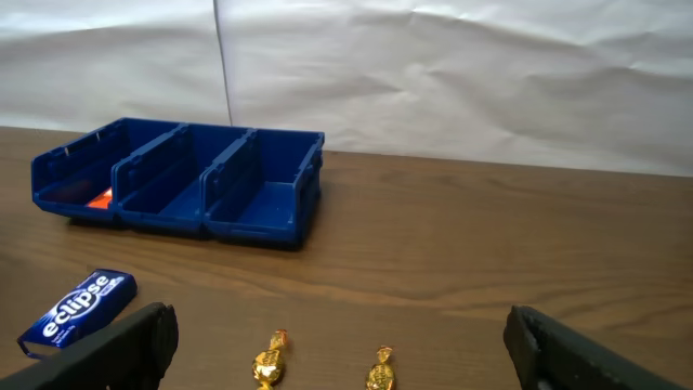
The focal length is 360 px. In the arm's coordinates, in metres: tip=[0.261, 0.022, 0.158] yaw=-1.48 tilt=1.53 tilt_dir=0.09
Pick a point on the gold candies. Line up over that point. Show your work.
Gold candies: at (271, 361)
Going straight down, the gripper lands: below the picture
Gap right in the picture ≈ -0.054 m
Gap up in the picture ≈ 0.092 m
Picture right, in the arm's axes = (cos(yaw), sin(yaw)) = (cos(-1.48), sin(-1.48)) = (0.091, -0.996)
Picture up, in the arm's axes = (-sin(yaw), cos(yaw)) = (0.996, 0.091)
Move = gap right · picture right + gap up · picture up = -0.054 · (0.091, -0.996) + 0.092 · (0.996, 0.091) = (0.087, 0.062) m
Target = tip + move = (0.261, 0.022) + (0.087, 0.062) = (0.348, 0.084) m
Length of the move = √(0.087² + 0.062²) = 0.107 m
Already lined up (within 0.02 m)? 0.107 ≥ 0.02, so no
